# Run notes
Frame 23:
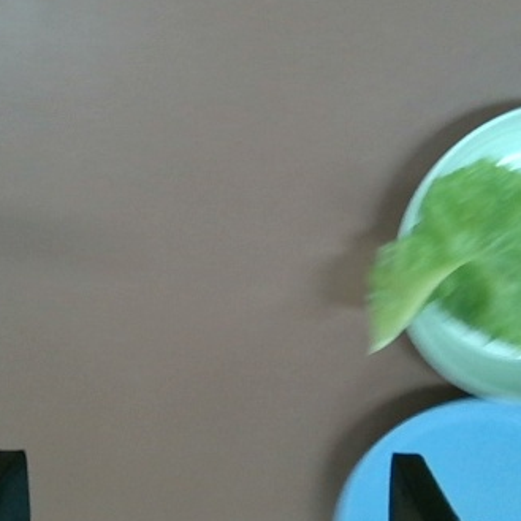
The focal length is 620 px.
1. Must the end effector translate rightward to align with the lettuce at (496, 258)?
yes
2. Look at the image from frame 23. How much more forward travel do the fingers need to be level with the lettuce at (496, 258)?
Estimated 23.5 cm.
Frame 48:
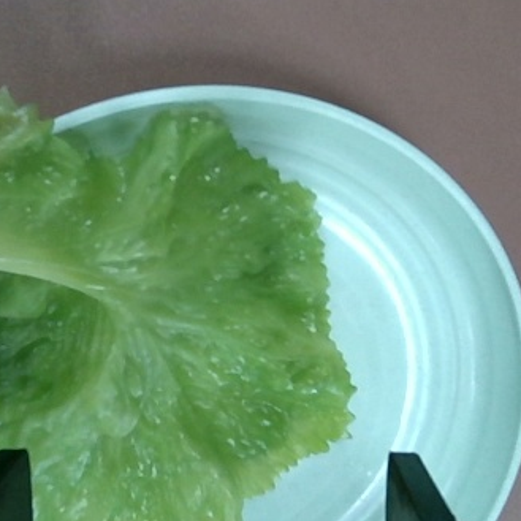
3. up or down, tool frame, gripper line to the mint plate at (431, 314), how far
You need 4.0 cm up.
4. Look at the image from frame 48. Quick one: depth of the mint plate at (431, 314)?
Roughly 19.7 cm from the viewpoint.
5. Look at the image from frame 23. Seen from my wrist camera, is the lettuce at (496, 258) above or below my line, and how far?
Nudge it 4.0 cm up.
